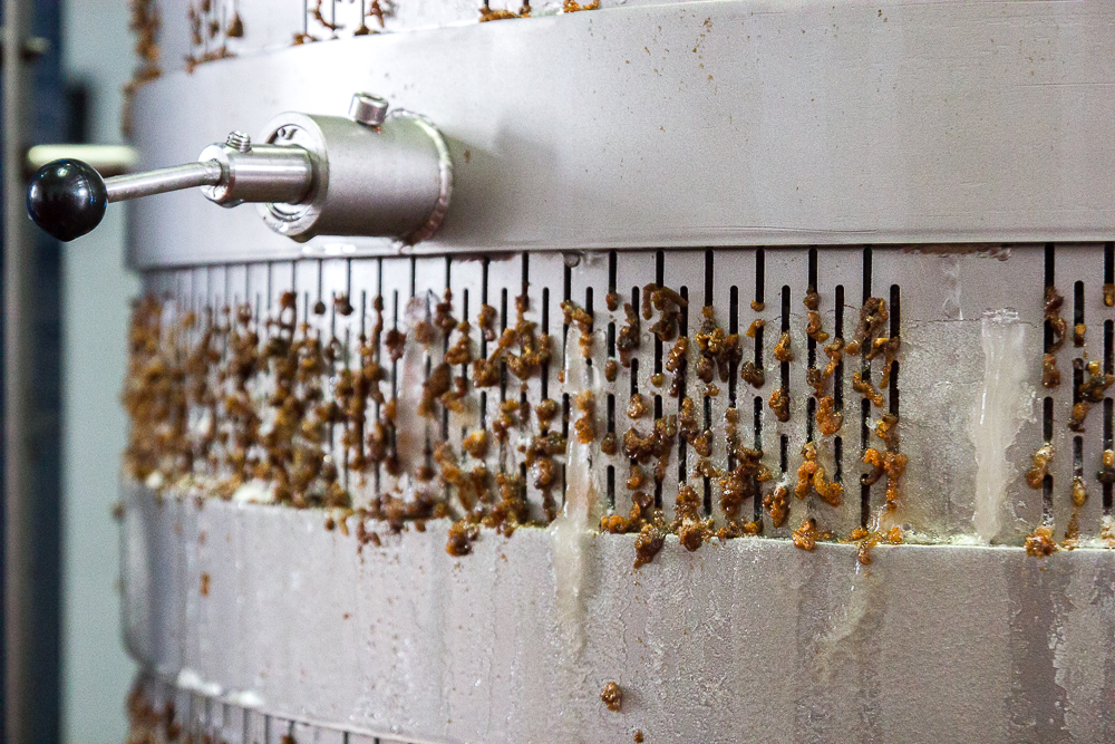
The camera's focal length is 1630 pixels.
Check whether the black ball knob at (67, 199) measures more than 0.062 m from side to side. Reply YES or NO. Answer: NO.
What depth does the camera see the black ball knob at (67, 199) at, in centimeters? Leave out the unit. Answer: 58.5
